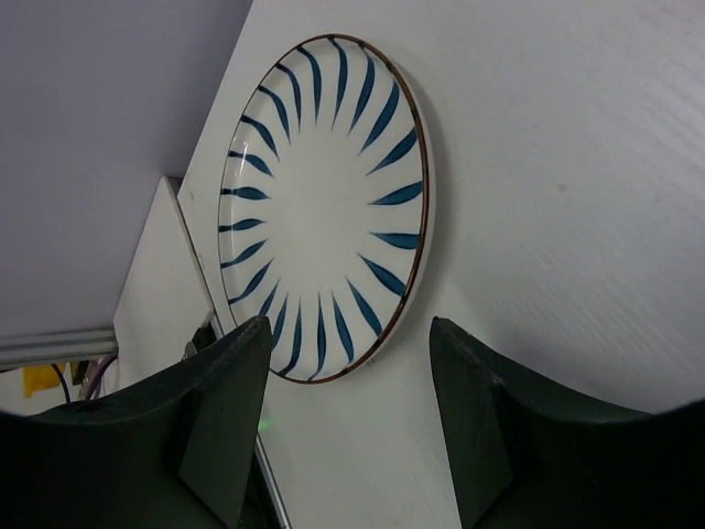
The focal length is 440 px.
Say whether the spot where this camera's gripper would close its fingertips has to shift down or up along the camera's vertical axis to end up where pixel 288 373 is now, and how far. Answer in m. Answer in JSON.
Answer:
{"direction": "down", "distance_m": 0.048}

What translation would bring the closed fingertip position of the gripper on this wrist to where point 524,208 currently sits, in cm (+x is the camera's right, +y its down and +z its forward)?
(7.0, -4.2, 2.3)

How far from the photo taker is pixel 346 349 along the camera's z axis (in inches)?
9.31

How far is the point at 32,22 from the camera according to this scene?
0.324 meters

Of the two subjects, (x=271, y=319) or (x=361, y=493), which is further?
(x=271, y=319)

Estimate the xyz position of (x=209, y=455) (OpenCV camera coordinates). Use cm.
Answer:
(-2.8, 3.9, 8.7)

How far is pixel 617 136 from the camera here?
148 mm

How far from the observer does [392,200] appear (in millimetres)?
215

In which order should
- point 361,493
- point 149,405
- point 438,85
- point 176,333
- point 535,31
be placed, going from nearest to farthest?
1. point 149,405
2. point 535,31
3. point 438,85
4. point 361,493
5. point 176,333

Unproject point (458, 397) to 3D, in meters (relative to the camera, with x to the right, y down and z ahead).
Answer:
(0.027, 0.033, 0.106)

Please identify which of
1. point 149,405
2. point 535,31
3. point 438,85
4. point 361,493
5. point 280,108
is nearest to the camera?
point 149,405

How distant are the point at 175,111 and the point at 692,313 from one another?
437 millimetres

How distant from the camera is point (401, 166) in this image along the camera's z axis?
0.211 meters

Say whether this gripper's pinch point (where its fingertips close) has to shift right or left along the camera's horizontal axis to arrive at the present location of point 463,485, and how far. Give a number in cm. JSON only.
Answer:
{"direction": "right", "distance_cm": 2.7}

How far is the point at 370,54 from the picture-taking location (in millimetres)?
223

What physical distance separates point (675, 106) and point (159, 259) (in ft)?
1.548

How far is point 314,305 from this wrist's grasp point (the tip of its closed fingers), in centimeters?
11.4

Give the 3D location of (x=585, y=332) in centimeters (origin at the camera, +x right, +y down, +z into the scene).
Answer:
(8.5, 2.5, 15.5)

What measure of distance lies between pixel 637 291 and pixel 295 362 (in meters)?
0.188

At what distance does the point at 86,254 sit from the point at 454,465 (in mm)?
536

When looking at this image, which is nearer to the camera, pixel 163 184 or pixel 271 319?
pixel 271 319

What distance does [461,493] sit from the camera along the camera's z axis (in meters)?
0.105

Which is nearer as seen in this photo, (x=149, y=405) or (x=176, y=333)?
(x=149, y=405)

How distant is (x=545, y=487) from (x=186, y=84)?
0.443 meters

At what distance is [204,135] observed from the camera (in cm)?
40.8

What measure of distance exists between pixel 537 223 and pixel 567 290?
28 mm

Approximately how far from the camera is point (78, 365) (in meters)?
0.830
